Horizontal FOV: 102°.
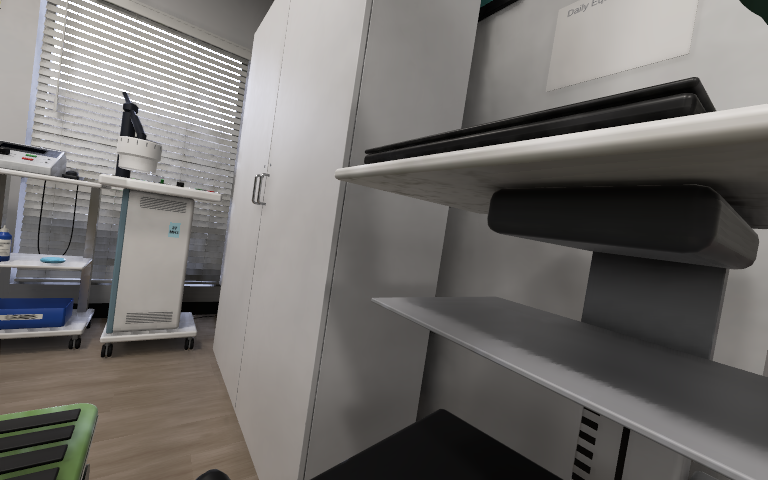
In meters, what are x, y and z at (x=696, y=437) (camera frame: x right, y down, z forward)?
(0.186, 0.117, 0.187)

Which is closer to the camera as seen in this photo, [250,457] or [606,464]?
[606,464]

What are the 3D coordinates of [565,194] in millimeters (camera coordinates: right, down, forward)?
(162, -41, 280)

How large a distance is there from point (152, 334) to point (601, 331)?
2013 mm

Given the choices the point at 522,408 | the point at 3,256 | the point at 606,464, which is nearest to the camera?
the point at 606,464

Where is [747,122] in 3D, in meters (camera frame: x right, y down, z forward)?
(0.163, -0.053, 0.142)

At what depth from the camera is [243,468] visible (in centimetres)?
104.4

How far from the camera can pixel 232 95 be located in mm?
2399

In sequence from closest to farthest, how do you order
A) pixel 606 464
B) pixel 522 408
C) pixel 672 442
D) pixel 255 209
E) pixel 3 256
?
pixel 672 442
pixel 606 464
pixel 522 408
pixel 255 209
pixel 3 256

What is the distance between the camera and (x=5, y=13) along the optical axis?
170.6 cm

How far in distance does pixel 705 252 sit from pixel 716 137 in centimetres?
11.9

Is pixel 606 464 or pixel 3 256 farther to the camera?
pixel 3 256

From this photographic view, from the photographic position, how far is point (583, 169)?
228 millimetres

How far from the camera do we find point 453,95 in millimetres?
898

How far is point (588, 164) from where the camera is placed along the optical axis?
21.4 cm

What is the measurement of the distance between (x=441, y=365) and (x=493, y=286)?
1.081 feet

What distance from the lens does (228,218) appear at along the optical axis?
2.522m

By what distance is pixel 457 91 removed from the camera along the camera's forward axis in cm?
90.5

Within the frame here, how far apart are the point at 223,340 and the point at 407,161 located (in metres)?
1.586

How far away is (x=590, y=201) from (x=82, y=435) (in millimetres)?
670

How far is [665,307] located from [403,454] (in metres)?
0.382

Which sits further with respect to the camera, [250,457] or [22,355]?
[22,355]

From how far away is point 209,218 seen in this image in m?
2.408
